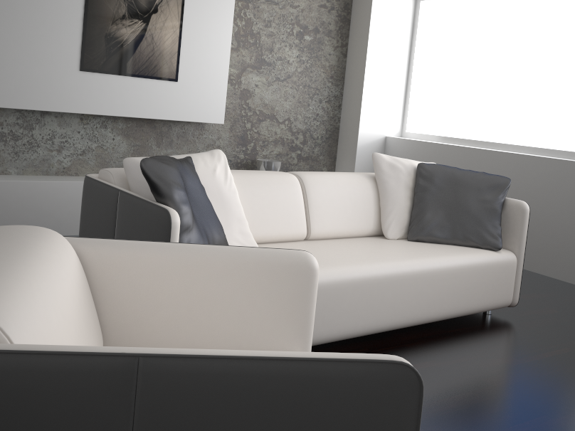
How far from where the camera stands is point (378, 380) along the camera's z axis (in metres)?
1.04

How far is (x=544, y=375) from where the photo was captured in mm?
2837

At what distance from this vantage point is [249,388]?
100 cm

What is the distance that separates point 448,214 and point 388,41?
2.80 m

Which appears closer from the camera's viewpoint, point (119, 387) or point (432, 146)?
point (119, 387)

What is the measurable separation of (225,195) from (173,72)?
2.09m

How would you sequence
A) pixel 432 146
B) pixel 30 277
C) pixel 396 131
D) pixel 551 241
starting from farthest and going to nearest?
pixel 396 131, pixel 432 146, pixel 551 241, pixel 30 277

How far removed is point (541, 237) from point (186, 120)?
9.28ft

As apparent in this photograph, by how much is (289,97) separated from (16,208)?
256cm

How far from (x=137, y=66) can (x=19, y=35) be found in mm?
832

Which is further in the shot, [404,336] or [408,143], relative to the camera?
[408,143]

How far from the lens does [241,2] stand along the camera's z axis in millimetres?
5175

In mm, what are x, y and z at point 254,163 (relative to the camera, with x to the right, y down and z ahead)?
(-296, -461, 5575)

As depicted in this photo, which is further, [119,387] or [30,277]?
[30,277]

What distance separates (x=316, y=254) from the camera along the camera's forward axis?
2.98 m

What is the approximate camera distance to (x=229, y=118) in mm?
5338

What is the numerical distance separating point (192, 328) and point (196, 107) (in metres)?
3.36

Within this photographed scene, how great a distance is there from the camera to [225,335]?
1721 mm

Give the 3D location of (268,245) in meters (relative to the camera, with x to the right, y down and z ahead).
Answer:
(-0.09, 0.15, 3.11)

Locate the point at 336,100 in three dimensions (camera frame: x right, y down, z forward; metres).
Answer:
(0.48, -1.11, 5.97)

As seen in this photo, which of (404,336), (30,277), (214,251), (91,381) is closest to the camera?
(91,381)

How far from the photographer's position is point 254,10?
17.3 ft

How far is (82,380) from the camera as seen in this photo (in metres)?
0.95
